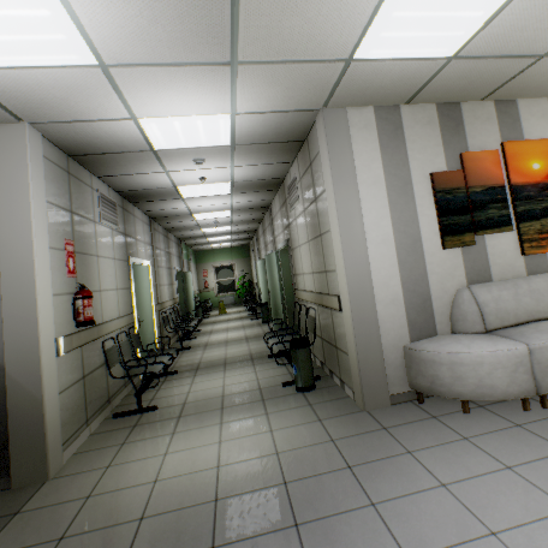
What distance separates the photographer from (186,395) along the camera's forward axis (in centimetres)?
577

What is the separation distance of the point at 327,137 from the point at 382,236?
126cm

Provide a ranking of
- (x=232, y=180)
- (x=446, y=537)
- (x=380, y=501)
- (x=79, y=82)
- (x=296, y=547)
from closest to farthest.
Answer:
1. (x=446, y=537)
2. (x=296, y=547)
3. (x=380, y=501)
4. (x=79, y=82)
5. (x=232, y=180)

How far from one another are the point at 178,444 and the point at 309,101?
12.2 ft

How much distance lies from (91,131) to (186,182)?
256 cm

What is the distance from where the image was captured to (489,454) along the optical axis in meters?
2.91

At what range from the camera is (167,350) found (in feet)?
23.1

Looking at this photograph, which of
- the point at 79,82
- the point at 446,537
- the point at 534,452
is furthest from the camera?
the point at 79,82

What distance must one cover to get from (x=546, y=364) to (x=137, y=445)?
4.03 m

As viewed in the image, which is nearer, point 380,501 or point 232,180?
point 380,501

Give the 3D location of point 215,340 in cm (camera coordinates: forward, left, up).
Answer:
(1049, 147, -167)

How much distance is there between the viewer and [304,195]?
18.7 ft

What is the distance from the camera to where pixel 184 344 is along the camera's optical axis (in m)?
10.7

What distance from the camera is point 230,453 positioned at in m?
3.70

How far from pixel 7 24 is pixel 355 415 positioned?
4244 millimetres

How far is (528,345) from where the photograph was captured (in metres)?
3.44

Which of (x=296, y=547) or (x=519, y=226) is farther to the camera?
(x=519, y=226)

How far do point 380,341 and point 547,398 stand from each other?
164 centimetres

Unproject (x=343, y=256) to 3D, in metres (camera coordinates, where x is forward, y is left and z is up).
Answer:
(4.11, -0.76, 0.20)

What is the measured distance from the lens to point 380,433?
3570 millimetres

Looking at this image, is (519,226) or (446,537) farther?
(519,226)

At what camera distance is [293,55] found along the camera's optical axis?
2984 millimetres

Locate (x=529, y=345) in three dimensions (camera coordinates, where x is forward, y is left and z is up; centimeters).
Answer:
(343, -234, -64)
